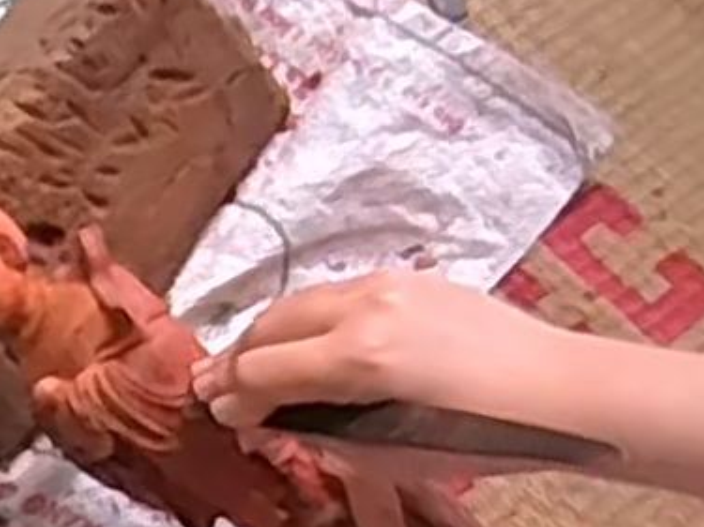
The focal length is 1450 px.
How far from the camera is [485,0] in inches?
27.00

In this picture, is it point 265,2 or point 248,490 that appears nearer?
point 248,490

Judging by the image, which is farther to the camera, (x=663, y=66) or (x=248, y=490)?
(x=663, y=66)

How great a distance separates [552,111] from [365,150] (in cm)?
8.7

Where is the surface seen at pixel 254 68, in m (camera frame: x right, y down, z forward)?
(-0.043, -0.086, 0.648)

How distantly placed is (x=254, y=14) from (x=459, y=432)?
1.000ft

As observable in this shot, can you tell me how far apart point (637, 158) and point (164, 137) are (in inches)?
8.37

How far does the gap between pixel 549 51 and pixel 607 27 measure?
3.2 centimetres

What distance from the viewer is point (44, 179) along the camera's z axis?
0.601 metres

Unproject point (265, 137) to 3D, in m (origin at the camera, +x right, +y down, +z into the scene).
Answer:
(-0.039, -0.056, 0.657)

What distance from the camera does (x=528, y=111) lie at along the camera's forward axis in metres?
0.663

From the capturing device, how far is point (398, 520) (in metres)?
0.523

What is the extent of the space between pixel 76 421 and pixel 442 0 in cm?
27.8

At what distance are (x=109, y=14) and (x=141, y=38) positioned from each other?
0.062 ft

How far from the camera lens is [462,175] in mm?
659

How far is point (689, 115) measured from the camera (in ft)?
2.195

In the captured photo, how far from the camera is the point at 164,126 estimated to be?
63.0cm

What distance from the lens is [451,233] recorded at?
659mm

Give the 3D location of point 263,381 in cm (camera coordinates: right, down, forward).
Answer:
(-2.8, 3.8, 46.6)

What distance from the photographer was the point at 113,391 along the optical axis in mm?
523

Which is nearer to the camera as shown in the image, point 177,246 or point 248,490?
point 248,490
